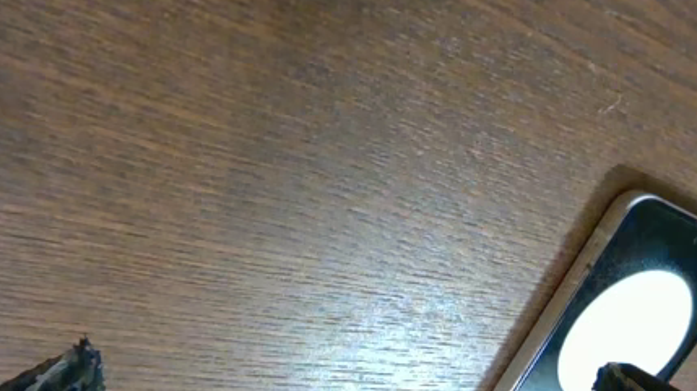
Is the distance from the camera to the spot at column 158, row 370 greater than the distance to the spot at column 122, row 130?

yep

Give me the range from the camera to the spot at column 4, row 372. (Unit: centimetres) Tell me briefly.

12.9 centimeters from the camera.

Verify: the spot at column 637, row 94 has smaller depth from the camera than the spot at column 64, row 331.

nope

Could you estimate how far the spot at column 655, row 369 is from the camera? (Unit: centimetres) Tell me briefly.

About 19.7 centimeters from the camera.

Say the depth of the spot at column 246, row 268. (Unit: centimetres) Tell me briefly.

13.7 centimeters.

